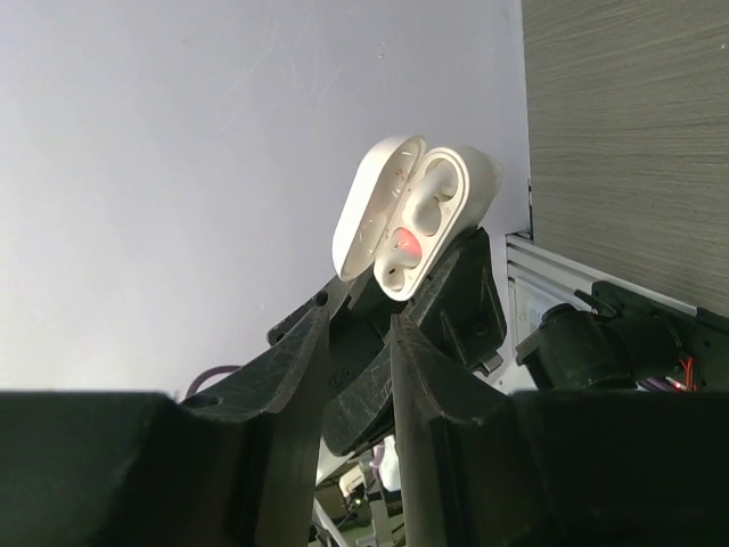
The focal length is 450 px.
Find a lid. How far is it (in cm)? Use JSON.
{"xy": [385, 170], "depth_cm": 14.2}
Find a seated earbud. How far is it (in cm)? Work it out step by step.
Pixel: (439, 185)
Opposite edges: (415, 230), (447, 162)
Span in the image = sqrt((447 - 415)**2 + (230 - 162)**2) = 75 px
Physical span ~ 2.5 cm
Depth = focal length * physical span / span in the image = 450 * 2.5 / 75 = 15.0 cm
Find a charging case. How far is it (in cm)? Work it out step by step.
Pixel: (378, 225)
Opposite edges: (350, 191), (457, 233)
Span in the image = sqrt((457 - 350)**2 + (233 - 191)**2) = 115 px
Physical span ~ 4.0 cm
Depth = focal length * physical span / span in the image = 450 * 4.0 / 115 = 15.7 cm
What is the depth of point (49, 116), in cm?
54.2
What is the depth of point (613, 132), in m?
0.45
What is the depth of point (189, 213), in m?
0.61
